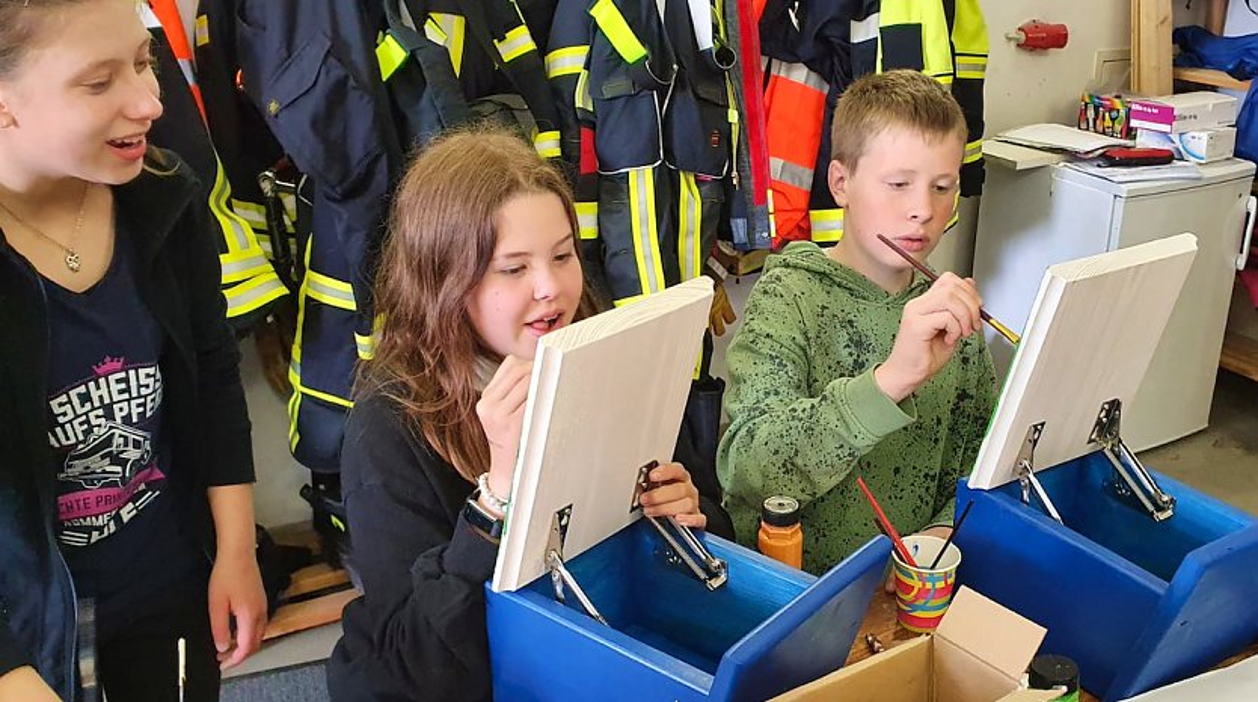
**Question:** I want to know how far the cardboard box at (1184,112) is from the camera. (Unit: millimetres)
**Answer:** approx. 3790 mm

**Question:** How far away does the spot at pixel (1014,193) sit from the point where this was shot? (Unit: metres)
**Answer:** approx. 3.92 m

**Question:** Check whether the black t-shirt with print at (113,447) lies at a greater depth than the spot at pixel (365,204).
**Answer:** no

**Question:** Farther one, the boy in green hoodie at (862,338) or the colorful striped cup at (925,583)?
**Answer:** the boy in green hoodie

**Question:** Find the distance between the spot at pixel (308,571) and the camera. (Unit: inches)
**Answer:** approx. 132 in

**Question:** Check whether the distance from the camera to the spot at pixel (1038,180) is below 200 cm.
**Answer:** no

